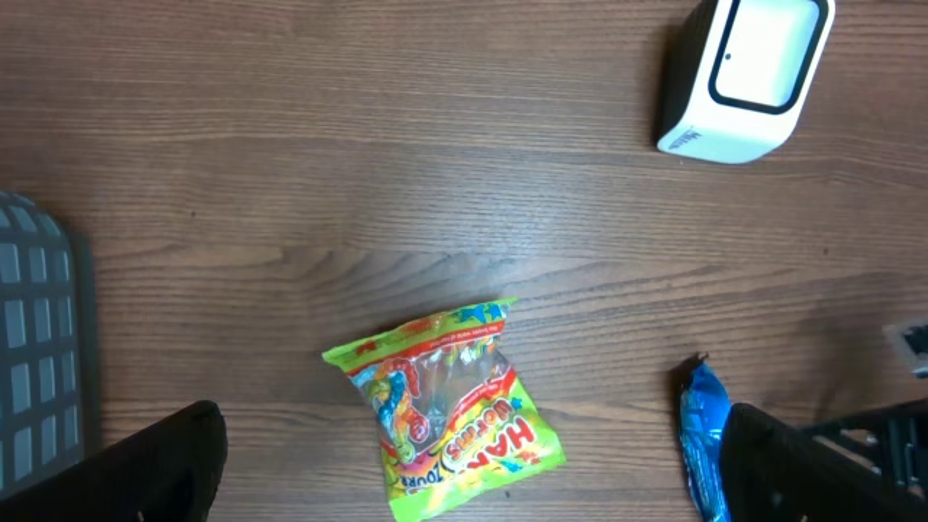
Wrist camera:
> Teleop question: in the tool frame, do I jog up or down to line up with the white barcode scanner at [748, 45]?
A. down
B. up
B.
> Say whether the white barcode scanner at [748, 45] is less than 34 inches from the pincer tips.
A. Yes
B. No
A.
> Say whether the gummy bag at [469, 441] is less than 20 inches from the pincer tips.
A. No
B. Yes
B.
